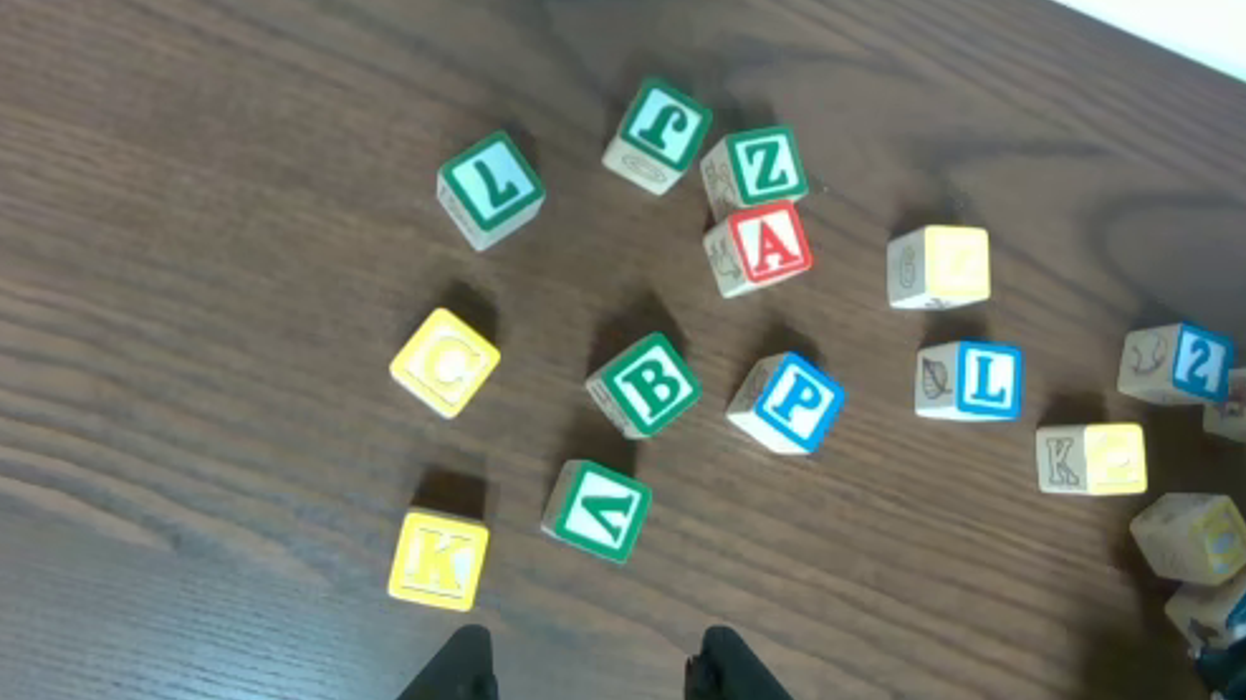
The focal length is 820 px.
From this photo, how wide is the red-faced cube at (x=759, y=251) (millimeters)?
39

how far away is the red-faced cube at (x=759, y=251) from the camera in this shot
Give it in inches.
12.8

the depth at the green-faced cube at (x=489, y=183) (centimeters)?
30.5

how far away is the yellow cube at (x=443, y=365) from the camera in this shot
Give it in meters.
0.296

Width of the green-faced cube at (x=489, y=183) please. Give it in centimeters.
3.4

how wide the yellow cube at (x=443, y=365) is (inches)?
1.1

